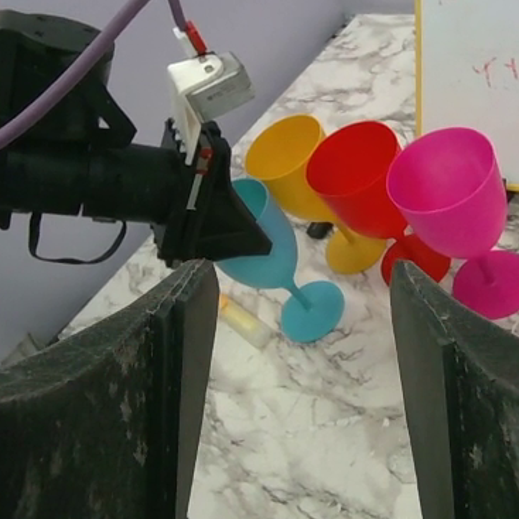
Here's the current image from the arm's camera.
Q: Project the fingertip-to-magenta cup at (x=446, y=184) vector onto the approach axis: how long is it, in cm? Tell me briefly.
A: Approximately 23.1 cm.
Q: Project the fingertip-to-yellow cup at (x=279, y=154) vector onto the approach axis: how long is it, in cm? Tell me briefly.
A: Approximately 31.9 cm.
